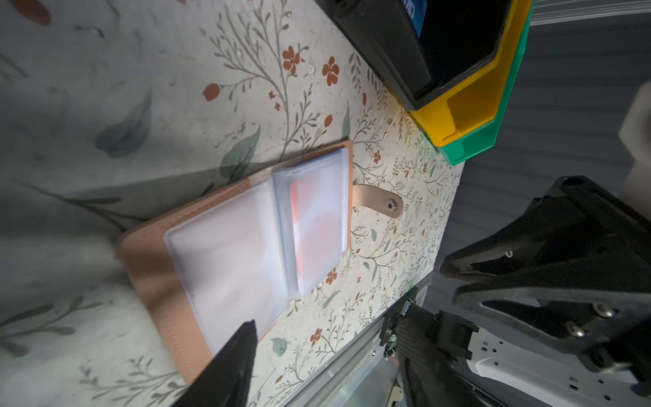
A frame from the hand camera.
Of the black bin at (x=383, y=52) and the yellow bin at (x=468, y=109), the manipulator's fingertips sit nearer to the black bin.
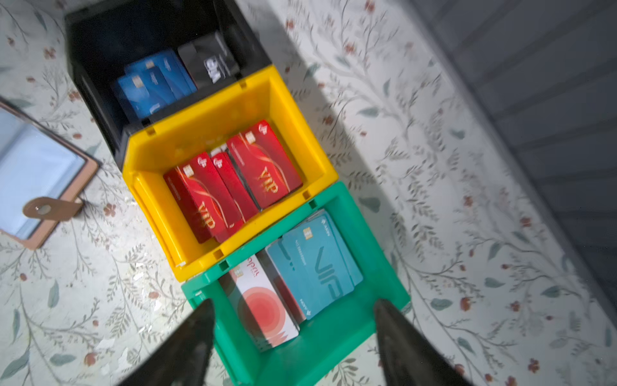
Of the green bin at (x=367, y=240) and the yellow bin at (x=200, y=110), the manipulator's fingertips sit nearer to the green bin.
